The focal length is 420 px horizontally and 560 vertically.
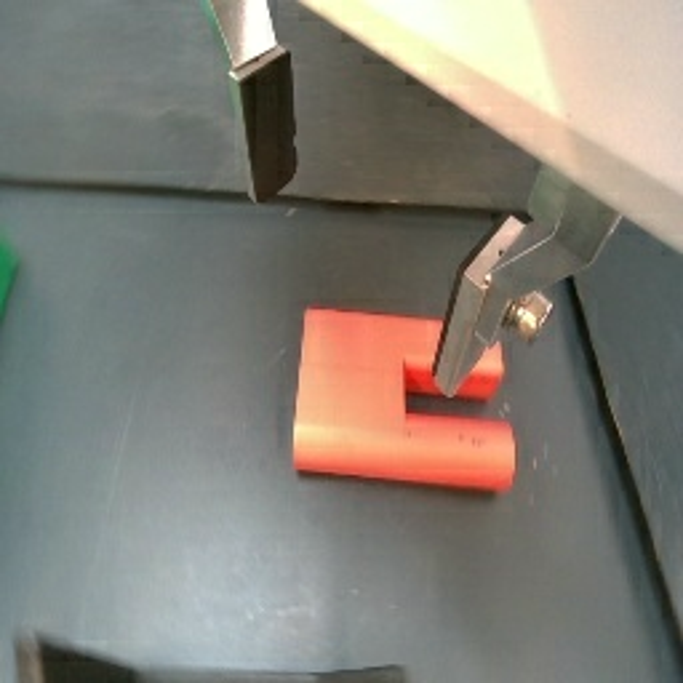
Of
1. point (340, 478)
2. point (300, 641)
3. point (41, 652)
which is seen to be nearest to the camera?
point (41, 652)

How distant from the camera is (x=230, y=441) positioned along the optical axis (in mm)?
210

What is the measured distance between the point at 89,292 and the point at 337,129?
0.171 meters

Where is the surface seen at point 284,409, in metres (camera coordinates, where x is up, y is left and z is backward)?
(-0.027, 0.026, -0.219)

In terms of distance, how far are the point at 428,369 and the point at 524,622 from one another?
93 mm

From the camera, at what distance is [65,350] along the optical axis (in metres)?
0.230

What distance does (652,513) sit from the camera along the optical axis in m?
0.187

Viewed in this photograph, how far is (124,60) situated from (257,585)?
0.251m

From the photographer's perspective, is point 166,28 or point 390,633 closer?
point 390,633

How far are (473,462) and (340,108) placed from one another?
7.17 inches

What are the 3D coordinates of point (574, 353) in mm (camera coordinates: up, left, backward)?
(-5, -139, -239)

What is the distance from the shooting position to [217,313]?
0.244m

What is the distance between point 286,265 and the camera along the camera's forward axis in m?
0.262

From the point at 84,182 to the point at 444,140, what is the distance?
0.794 feet

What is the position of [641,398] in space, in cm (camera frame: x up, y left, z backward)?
(-2.1, -15.3, -20.4)

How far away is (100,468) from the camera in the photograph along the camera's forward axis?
202 millimetres

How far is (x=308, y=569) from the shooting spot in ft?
0.607

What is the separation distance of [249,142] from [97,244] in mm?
164

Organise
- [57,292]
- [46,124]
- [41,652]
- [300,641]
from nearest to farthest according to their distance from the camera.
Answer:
[41,652] < [300,641] < [57,292] < [46,124]

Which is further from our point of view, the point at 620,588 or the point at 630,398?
the point at 630,398

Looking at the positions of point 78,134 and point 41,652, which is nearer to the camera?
point 41,652

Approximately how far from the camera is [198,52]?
26.1 cm

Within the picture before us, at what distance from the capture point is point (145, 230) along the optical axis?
0.271 meters
